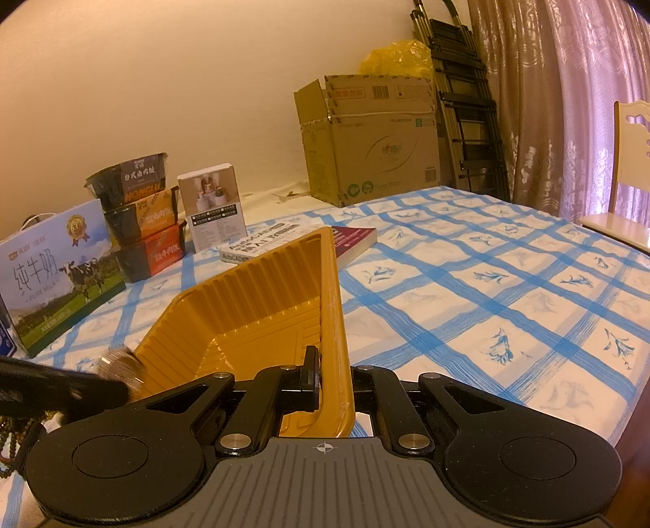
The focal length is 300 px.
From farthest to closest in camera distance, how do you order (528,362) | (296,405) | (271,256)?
1. (271,256)
2. (528,362)
3. (296,405)

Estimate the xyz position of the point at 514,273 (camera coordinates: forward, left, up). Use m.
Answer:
(0.384, -0.278, 0.010)

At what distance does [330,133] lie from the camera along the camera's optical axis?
772 mm

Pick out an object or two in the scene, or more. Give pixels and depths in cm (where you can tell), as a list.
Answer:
- milk carton (57, 276)
- small white box (213, 207): 63.8 cm
- cardboard box (374, 138): 81.3 cm
- blue-checked tablecloth (488, 293): 35.2 cm
- book (274, 238)

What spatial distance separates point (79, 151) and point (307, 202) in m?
0.994

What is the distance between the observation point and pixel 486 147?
141.8cm

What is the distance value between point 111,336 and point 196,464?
437mm

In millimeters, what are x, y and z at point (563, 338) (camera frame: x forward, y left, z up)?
(247, -255, -62)

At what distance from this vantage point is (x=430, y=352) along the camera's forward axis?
27.4 centimetres

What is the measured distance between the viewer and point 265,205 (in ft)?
3.429

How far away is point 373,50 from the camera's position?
104.6cm

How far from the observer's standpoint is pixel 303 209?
894 millimetres

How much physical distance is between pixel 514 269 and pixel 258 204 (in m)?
0.876

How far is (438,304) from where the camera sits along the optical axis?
34.6 cm

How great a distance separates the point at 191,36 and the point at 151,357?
132.6cm

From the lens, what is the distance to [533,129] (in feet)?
3.854

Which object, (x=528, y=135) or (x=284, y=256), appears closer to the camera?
(x=284, y=256)

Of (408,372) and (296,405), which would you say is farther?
(408,372)
